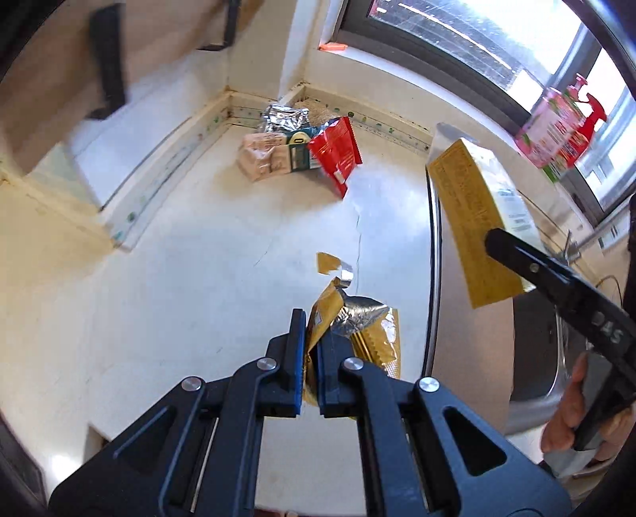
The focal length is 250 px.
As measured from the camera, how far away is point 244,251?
0.195 metres

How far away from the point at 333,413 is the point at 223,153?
0.267m

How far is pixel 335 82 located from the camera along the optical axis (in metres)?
0.337

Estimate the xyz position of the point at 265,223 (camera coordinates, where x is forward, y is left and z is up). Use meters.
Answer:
(0.214, 0.043, 0.024)

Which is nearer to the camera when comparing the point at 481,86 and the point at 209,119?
the point at 209,119

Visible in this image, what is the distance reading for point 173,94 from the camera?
0.195m

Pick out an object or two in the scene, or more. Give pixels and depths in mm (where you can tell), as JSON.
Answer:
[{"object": "beige wrapper", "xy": [260, 159], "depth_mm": 235}, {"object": "steel sink", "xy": [529, 358]}, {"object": "red snack bag", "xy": [336, 153], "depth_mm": 248}, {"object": "pale counter", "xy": [179, 278], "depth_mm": 170}, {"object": "torn gold snack wrapper", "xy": [358, 326], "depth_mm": 105}]

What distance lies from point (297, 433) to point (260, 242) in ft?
0.509

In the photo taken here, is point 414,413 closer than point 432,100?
Yes

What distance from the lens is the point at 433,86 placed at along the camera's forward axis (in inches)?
13.23

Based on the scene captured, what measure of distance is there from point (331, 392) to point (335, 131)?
9.57 inches

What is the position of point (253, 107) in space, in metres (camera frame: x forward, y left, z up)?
(0.295, 0.086, 0.202)

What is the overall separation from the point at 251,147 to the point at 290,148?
0.042 metres

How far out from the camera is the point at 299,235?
0.707ft

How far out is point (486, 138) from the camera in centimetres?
33.0

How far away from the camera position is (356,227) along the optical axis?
23.5 cm

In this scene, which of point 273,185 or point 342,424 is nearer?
point 342,424

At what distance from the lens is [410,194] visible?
28.5 centimetres
